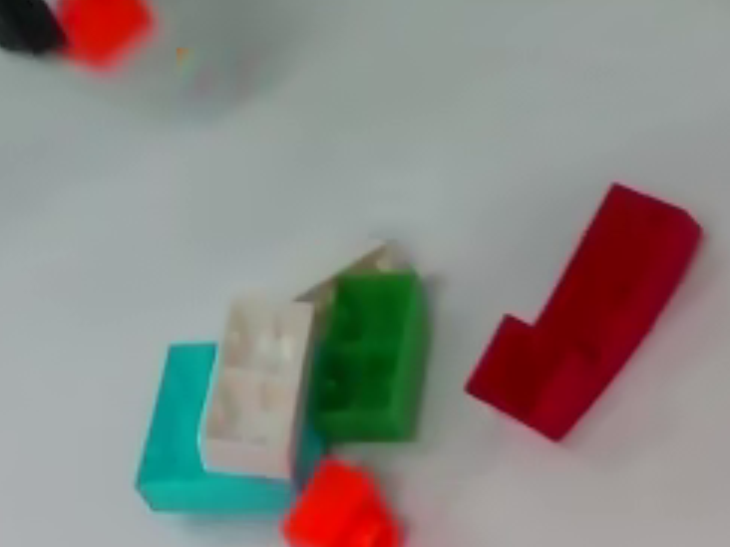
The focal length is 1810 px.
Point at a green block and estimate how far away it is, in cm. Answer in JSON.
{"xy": [369, 366], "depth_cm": 33.0}
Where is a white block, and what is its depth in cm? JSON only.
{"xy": [249, 419], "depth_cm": 31.9}
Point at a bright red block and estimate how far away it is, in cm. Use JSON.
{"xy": [543, 372], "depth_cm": 31.3}
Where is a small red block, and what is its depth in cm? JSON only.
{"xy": [342, 536], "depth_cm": 30.3}
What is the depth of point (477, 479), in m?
0.315
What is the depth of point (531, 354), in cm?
31.5
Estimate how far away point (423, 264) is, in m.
0.354
